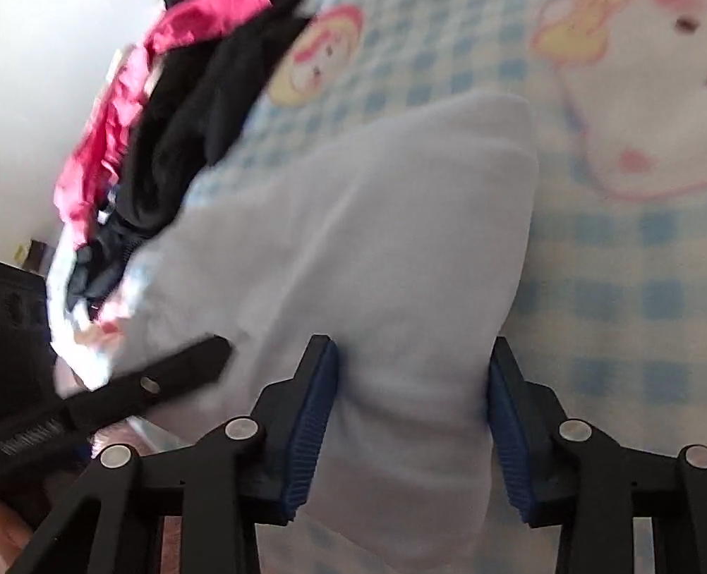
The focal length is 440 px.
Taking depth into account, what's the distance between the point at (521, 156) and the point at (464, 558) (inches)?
about 6.0 inches
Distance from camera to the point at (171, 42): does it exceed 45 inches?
no
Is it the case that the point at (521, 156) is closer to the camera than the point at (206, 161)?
yes
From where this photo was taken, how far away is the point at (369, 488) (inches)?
about 5.2 inches
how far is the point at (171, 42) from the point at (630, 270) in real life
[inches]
about 22.0 inches
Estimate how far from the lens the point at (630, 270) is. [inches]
about 5.2 inches
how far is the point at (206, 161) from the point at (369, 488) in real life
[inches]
about 14.1 inches
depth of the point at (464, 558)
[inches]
about 5.7 inches
